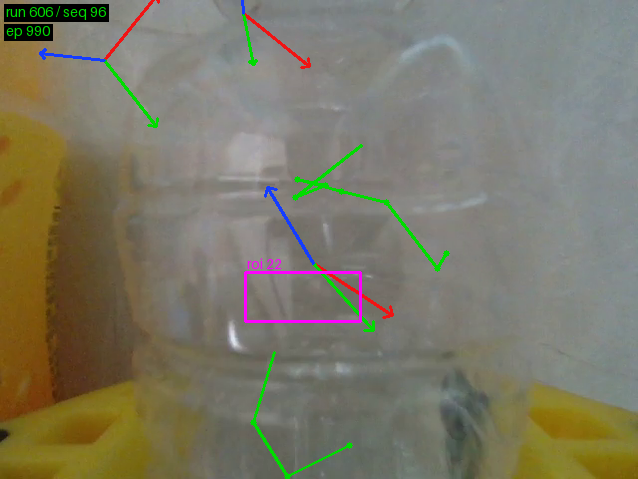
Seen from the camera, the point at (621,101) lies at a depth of 9 centimeters.
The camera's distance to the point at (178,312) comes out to 9 centimeters.
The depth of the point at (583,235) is 10 centimeters.
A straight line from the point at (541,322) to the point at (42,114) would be 14 centimeters long.
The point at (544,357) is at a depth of 10 centimeters.
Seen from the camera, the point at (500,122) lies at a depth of 10 centimeters.
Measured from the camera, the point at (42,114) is 10 centimeters away.
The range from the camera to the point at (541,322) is 10 centimeters.
